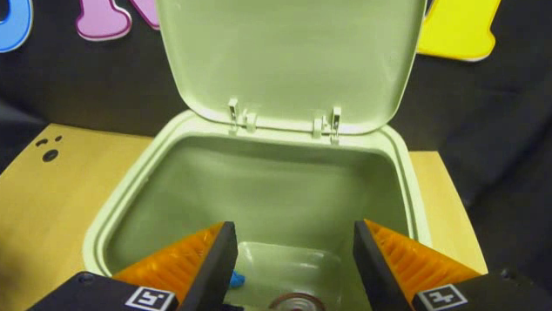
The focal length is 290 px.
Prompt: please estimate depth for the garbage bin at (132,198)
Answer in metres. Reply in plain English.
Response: Along the camera's viewing axis, the garbage bin at (132,198) is 0.18 m out.

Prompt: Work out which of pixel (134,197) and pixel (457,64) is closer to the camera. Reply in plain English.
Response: Between pixel (134,197) and pixel (457,64), the one that comes first in depth is pixel (134,197).

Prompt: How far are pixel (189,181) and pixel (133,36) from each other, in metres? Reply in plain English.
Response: Pixel (189,181) and pixel (133,36) sit about 0.27 m from each other.

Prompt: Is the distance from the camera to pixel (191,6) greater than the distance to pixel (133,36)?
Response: no

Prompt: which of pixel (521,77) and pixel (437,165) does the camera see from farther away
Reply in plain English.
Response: Comparing how far pixel (521,77) and pixel (437,165) are from the camera, the farther is pixel (437,165).

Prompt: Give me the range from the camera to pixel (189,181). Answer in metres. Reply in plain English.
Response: Along the camera's viewing axis, pixel (189,181) is 0.28 m out.

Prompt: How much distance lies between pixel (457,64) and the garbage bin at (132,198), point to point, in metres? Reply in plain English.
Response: A straight line from pixel (457,64) to the garbage bin at (132,198) would be 0.45 m long.

